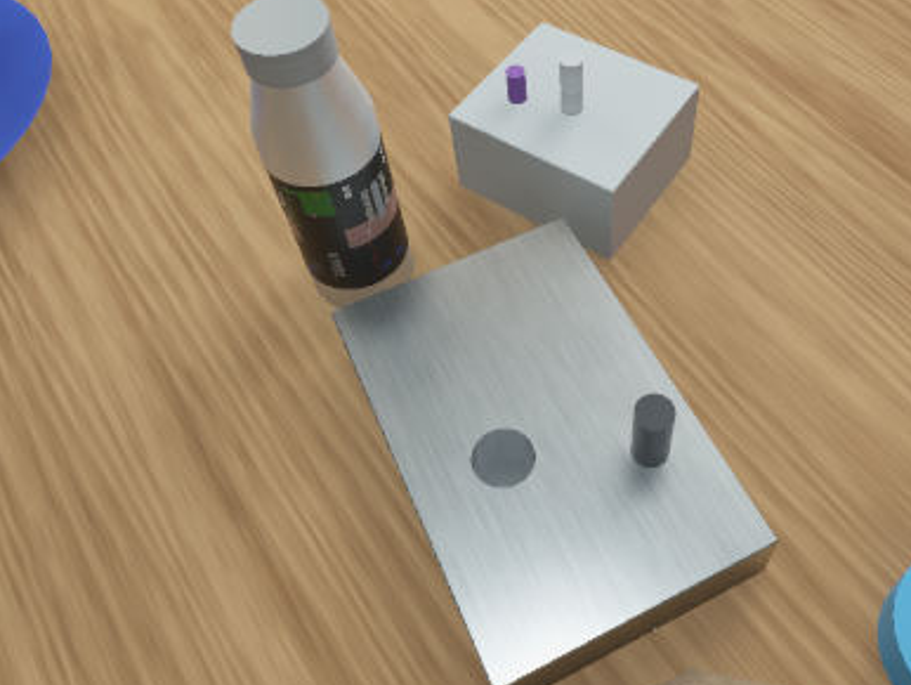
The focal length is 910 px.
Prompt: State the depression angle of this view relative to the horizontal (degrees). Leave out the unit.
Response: 57

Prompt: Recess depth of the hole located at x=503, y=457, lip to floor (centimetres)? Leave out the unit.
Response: 2.6

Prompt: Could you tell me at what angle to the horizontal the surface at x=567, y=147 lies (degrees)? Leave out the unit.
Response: 0

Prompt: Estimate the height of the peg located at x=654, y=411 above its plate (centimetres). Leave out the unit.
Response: 2.7

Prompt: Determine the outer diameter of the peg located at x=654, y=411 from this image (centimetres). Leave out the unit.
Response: 1.3

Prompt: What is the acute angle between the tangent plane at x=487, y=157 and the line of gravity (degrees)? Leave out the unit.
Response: 0

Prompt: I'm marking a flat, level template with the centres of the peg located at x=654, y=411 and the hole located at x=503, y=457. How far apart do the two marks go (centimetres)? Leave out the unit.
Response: 4.8

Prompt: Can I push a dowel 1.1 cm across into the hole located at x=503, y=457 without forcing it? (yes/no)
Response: yes

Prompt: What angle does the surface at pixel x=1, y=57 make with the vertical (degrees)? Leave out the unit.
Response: 62

